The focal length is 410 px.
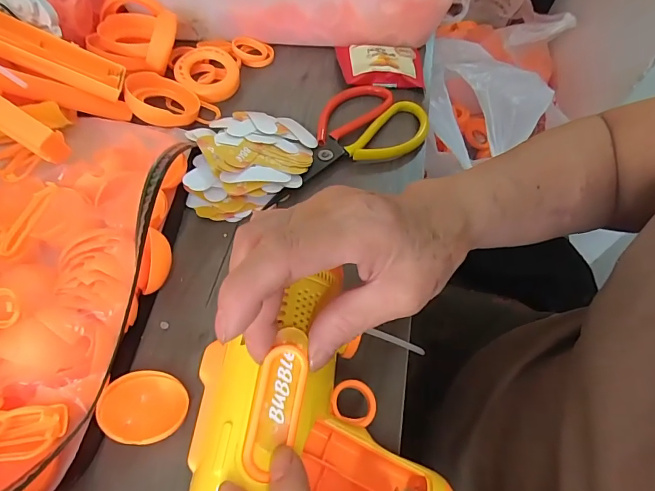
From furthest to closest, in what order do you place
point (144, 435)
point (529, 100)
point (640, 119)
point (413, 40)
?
point (529, 100) > point (413, 40) > point (640, 119) > point (144, 435)

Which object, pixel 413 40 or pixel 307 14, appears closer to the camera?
pixel 307 14

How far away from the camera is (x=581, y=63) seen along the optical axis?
0.634 metres

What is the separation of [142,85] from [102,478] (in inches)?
11.68

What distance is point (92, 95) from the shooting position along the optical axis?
0.312 meters

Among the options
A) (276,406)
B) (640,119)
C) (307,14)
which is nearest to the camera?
(276,406)

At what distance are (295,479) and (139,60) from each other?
1.167ft

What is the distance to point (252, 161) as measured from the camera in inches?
12.14

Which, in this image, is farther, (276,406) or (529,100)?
(529,100)

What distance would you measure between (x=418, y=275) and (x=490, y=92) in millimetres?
433

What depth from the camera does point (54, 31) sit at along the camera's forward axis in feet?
1.008

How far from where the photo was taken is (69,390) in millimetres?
194

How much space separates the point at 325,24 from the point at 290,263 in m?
0.332

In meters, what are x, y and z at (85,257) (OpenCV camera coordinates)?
(-0.143, 0.007, 0.242)

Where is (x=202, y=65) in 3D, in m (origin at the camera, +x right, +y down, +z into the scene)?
(-0.120, -0.172, 0.391)

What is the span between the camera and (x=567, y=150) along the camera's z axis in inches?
10.71

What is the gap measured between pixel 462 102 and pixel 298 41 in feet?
1.406

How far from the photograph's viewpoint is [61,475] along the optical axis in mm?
197

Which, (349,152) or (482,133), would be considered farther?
(482,133)

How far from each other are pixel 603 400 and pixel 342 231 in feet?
0.445

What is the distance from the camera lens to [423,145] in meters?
0.347

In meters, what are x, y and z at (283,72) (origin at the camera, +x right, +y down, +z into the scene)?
(-0.044, -0.173, 0.409)

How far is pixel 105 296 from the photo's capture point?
0.229m
